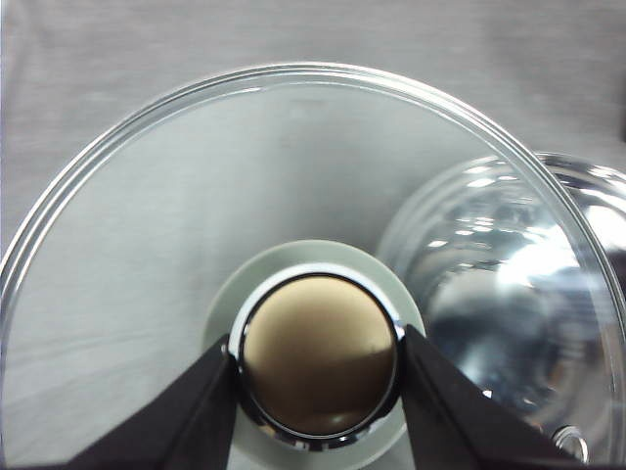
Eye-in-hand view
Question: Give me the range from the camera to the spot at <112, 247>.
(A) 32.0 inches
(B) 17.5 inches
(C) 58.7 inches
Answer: B

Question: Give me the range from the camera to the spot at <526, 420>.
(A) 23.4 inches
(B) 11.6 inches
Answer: B

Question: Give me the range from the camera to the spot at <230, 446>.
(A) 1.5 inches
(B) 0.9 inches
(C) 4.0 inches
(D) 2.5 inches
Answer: C

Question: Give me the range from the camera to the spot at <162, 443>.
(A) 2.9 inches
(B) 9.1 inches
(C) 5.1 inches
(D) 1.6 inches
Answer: A

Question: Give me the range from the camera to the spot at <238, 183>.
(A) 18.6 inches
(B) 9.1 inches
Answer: A

